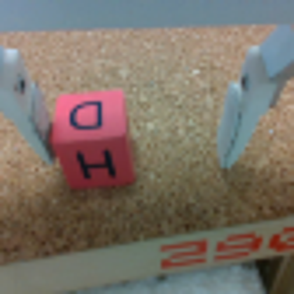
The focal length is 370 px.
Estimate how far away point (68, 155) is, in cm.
17.3
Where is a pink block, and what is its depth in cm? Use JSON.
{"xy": [89, 141], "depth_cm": 16.9}
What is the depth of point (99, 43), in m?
0.28
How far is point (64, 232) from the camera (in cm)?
17.7
